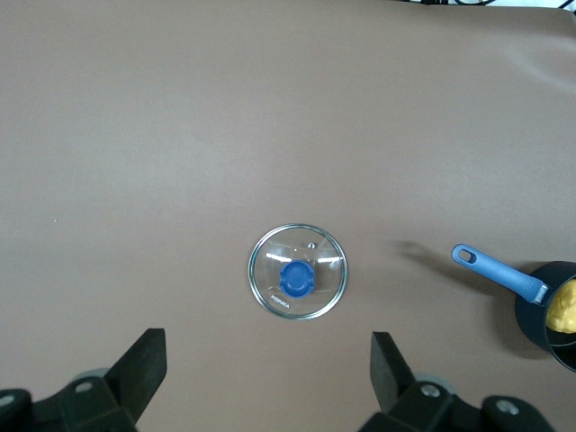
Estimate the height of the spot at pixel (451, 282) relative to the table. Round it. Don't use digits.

zero centimetres

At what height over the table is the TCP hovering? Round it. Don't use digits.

forty-five centimetres

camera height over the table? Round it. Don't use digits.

sixty-one centimetres

